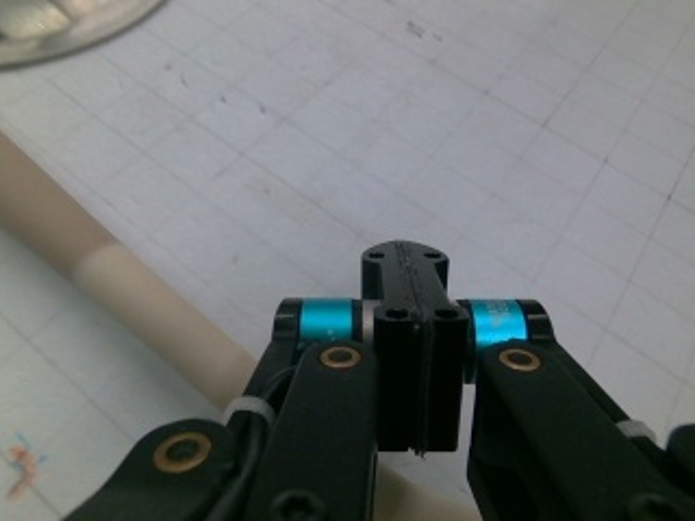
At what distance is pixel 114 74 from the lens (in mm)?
164

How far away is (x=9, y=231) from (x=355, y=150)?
0.103 m

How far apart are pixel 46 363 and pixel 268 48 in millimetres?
128

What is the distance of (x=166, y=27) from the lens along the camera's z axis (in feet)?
0.581

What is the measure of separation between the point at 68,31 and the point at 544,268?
182 millimetres

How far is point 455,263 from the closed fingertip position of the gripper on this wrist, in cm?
3.3

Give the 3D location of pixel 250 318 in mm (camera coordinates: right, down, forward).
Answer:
(-26, 15, 127)

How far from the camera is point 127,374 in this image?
4.63 inches

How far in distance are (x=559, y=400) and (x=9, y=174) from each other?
0.482 feet

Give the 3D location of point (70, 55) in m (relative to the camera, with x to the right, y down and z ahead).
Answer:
(-0.098, -0.072, 0.167)

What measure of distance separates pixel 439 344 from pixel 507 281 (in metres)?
0.072

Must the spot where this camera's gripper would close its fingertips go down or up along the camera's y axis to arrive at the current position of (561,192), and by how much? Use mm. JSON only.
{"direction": "up", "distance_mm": 30}

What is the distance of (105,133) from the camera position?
0.152 m

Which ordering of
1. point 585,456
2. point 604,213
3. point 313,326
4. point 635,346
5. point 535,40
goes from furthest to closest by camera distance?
point 535,40 → point 604,213 → point 635,346 → point 313,326 → point 585,456

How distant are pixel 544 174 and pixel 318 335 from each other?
11.4 centimetres

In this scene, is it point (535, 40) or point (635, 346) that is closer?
point (635, 346)

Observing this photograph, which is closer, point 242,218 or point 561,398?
point 561,398

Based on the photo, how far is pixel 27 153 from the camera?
14.6cm

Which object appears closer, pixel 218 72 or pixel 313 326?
pixel 313 326

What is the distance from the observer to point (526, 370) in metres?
0.067

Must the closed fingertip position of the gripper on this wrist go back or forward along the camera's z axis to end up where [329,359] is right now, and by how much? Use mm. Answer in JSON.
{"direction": "back", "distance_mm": 45}

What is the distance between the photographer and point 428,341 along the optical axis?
0.241ft

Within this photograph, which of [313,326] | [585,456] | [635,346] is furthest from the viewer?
[635,346]

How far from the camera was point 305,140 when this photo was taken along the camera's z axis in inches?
6.16

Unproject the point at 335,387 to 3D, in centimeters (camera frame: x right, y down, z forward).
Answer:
(-0.2, 1.7, 6.2)

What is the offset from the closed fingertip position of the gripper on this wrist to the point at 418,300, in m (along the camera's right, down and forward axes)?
(0.000, -0.001, -0.035)

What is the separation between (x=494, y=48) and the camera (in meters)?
0.185
